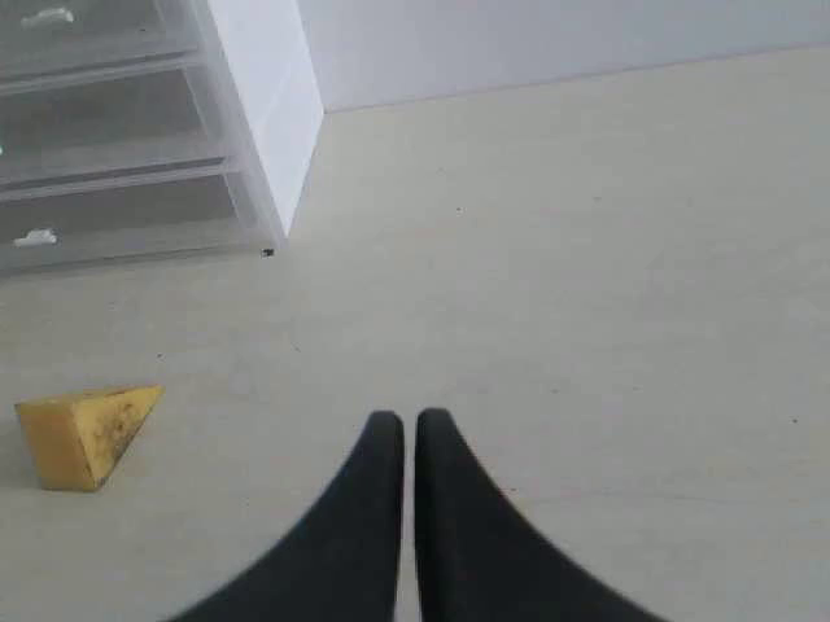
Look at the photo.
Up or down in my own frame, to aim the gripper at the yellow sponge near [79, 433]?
down
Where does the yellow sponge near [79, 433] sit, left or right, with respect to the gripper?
left
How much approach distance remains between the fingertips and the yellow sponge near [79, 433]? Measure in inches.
~6.6 in
